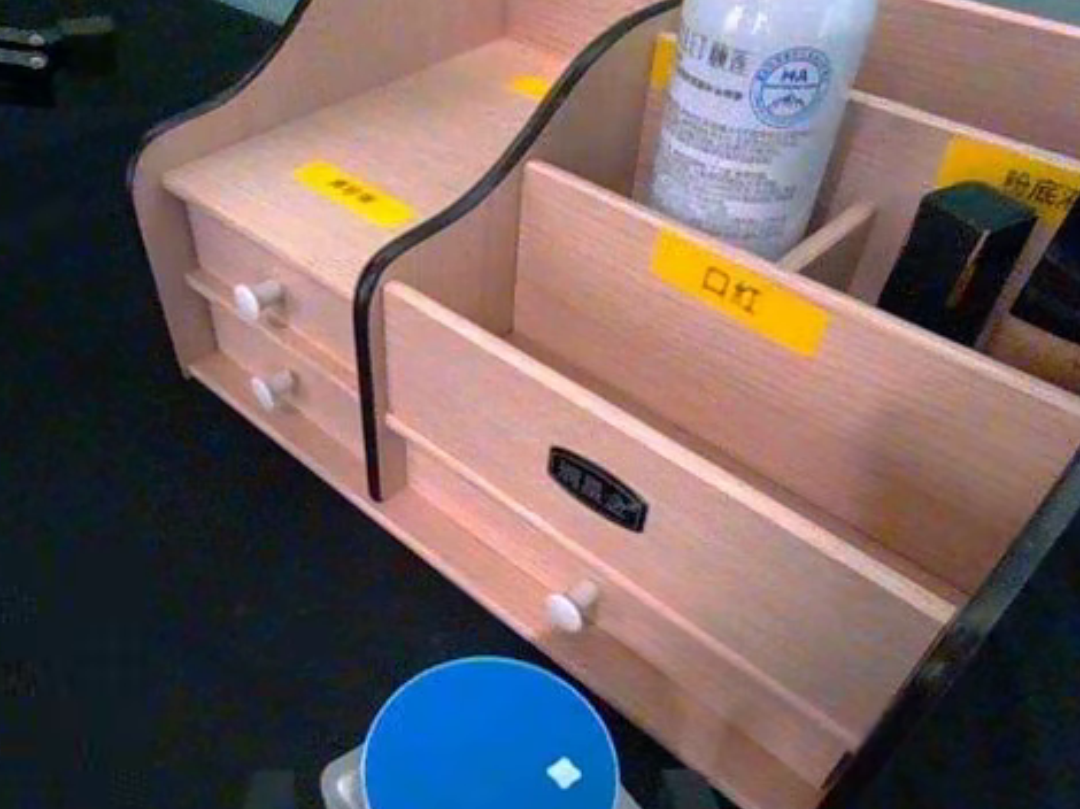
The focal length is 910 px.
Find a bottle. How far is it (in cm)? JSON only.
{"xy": [775, 31], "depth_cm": 20.2}
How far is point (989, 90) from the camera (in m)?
0.264
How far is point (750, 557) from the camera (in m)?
0.197
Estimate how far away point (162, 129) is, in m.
0.296
